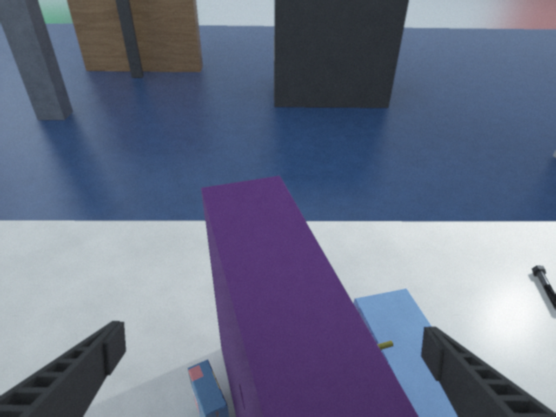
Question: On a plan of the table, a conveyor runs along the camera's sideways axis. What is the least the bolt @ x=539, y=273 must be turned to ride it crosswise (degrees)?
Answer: 7

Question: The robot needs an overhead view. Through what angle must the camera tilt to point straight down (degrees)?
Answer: 53

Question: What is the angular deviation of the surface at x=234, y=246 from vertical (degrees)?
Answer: 90

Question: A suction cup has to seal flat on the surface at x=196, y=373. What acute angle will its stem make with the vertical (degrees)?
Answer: 1

